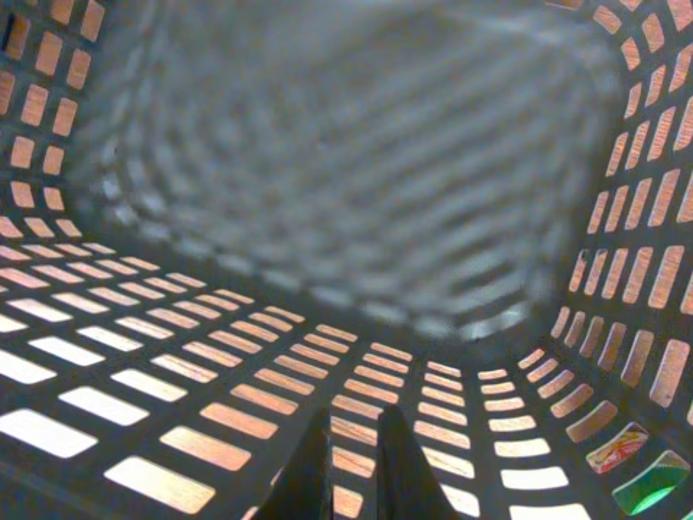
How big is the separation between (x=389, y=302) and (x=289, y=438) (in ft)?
0.538

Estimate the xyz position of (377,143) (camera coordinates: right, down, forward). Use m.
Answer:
(0.021, -0.079, 0.318)

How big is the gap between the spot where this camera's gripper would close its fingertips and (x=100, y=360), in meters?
0.125

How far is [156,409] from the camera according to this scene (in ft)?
0.513

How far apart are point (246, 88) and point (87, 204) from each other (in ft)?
0.478

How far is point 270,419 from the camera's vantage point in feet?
0.558

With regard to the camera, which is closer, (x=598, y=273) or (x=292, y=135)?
(x=598, y=273)

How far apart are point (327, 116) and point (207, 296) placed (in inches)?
5.75

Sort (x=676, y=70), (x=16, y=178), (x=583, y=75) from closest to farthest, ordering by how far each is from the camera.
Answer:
(x=676, y=70)
(x=583, y=75)
(x=16, y=178)

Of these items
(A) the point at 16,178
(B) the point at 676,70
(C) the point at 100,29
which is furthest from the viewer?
(C) the point at 100,29

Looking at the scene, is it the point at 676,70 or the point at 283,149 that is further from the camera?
the point at 283,149

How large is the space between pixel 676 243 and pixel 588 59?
0.153 meters

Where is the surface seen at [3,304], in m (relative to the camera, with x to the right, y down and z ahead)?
(-0.142, 0.018, 0.197)

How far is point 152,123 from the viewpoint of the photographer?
35.1cm

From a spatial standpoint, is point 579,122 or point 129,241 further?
point 129,241

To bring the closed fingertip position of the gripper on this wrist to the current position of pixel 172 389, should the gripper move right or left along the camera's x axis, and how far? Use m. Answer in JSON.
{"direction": "left", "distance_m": 0.066}

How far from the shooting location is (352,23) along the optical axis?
12.66 inches

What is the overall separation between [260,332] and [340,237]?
95 millimetres

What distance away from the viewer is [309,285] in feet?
1.069

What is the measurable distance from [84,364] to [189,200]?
0.193 metres

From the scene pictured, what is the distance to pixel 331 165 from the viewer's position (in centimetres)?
32.4

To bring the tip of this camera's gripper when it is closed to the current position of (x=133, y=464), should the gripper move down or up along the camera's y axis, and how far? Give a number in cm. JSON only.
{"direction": "down", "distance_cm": 2.0}

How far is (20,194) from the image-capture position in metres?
0.315

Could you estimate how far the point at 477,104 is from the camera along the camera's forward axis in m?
0.305

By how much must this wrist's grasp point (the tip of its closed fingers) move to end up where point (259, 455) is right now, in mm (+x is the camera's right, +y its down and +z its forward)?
(-30, 27, 53)

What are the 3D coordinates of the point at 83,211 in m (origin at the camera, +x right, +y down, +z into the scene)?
(-0.193, -0.036, 0.349)

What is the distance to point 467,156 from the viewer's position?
0.306m
